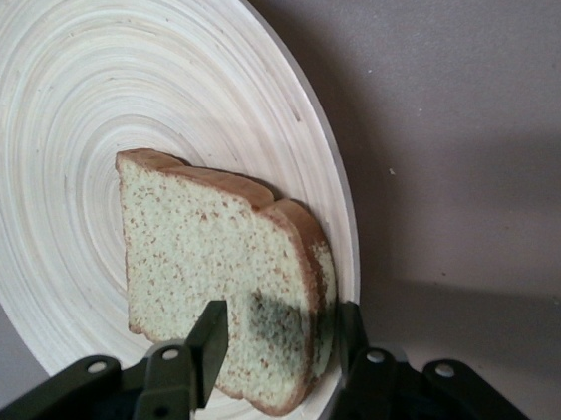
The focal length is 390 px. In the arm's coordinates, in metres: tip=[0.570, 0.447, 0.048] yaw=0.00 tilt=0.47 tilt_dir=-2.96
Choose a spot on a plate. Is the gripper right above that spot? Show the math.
Plate: at (122, 47)
Spot straight below the gripper: (284, 322)
Offset right in the image ≈ -0.119 m
Offset up in the image ≈ 0.124 m
Image right, in the arm's axes = (cos(yaw), sin(yaw)) = (cos(0.00), sin(0.00)) = (1.000, 0.000)
Image up, in the arm's axes = (-sin(yaw), cos(yaw)) = (0.000, 1.000)
Move = offset right × image right + offset up × image up = -0.119 × (1.000, 0.000) + 0.124 × (0.000, 1.000) = (-0.119, 0.124) m
New position = tip + move = (0.570, 0.447) + (-0.119, 0.124) = (0.451, 0.571) m
Length of the move = √((-0.119)² + 0.124²) = 0.172 m
Lined up (within 0.02 m)? 0.172 ≥ 0.02, so no
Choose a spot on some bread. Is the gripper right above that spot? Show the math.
Bread: at (208, 235)
Spot straight below the gripper: (284, 322)
Offset right in the image ≈ -0.043 m
Offset up in the image ≈ 0.031 m
Image right, in the arm's axes = (cos(yaw), sin(yaw)) = (cos(0.00), sin(0.00)) = (1.000, 0.000)
Image up, in the arm's axes = (-sin(yaw), cos(yaw)) = (0.000, 1.000)
Move = offset right × image right + offset up × image up = -0.043 × (1.000, 0.000) + 0.031 × (0.000, 1.000) = (-0.043, 0.031) m
New position = tip + move = (0.570, 0.447) + (-0.043, 0.031) = (0.527, 0.478) m
Length of the move = √((-0.043)² + 0.031²) = 0.053 m
Lined up (within 0.02 m)? 0.053 ≥ 0.02, so no
